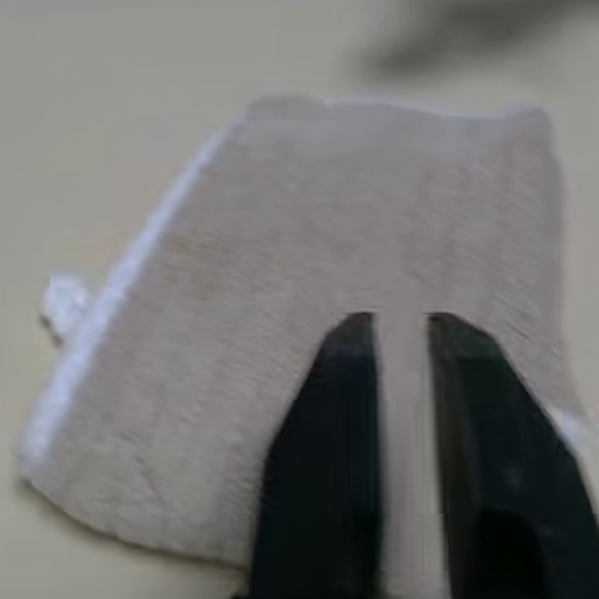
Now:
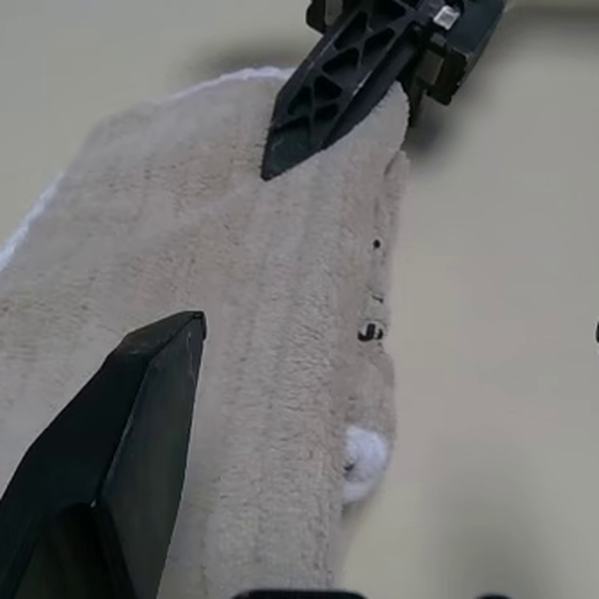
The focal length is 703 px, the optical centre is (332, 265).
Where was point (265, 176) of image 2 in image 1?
moved
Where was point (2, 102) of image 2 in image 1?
[115, 60]
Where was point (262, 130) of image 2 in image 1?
moved
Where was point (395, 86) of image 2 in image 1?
moved
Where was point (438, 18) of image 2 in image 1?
moved
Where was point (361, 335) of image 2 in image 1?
moved
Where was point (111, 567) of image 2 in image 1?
on the gripper
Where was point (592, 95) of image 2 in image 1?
out of view
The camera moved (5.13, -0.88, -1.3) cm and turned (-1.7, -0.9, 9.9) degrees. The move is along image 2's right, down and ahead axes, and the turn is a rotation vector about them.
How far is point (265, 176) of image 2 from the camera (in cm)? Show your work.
Match in image 1: it moved, so can't triangulate
Estimated depth ≈ 24.8 cm
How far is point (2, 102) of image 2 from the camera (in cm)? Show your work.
Match in image 1: (115, 60)
Lens distortion: small
With the camera's turn undone = (115, 60) rotated by (1.7, 0.9, -9.9) degrees = (91, 78)
Disparity in x = 91 − 2 = 89 px
Pixels from centre = 91 − 332 = -241 px
Depth = (focal length × move right − pixels from centre × move ahead) / disparity = (703 × 5.13 − (-241) × (-1.3)) / 89 = (3606.39 − 313.3) / 89 = 3293.09 / 89 = 37.0 cm
